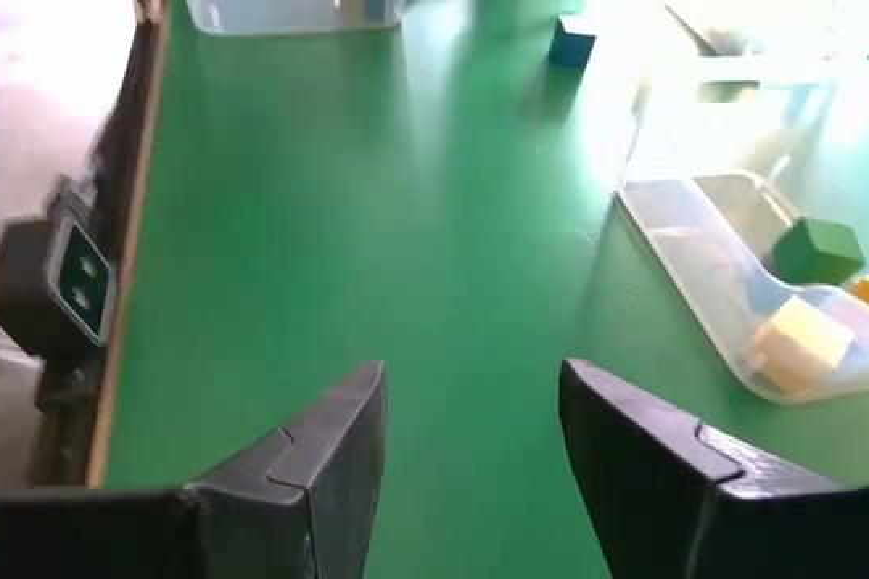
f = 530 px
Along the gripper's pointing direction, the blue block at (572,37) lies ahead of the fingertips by 38.8 cm.
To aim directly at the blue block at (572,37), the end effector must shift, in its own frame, up.
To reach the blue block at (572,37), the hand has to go right.
